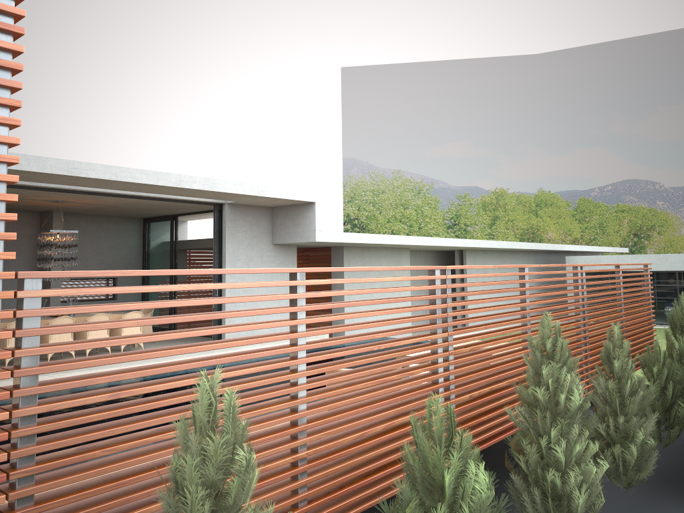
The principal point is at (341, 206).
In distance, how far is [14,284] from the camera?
14550mm

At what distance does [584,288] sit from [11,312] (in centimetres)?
739

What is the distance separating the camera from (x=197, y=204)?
13408 millimetres

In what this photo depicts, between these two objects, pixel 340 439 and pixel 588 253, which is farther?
pixel 588 253

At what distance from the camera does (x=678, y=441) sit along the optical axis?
380 inches

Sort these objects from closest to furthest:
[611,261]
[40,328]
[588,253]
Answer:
1. [40,328]
2. [611,261]
3. [588,253]

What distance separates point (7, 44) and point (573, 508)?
5.07 meters

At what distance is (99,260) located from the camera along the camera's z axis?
16244 mm

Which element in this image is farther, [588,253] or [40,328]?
[588,253]

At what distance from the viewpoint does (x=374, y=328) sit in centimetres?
1750

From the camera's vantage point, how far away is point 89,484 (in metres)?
2.85

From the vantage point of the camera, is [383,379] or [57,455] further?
[383,379]

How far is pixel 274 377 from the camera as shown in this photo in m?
3.71

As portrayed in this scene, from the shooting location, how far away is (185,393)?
129 inches

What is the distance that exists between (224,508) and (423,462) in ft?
5.52

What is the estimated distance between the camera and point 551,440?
493cm

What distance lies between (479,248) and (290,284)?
57.6ft

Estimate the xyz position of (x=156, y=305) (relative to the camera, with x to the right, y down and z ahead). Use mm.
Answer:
(-978, 520, 3114)

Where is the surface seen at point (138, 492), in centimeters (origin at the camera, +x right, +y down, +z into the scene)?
(-102, 144, 297)

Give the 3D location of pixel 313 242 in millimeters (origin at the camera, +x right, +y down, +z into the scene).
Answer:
(-690, 871, 14340)

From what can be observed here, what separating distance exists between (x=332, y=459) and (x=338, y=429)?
0.64 ft

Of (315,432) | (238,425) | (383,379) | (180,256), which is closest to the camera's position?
(238,425)

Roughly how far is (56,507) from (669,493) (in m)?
7.65
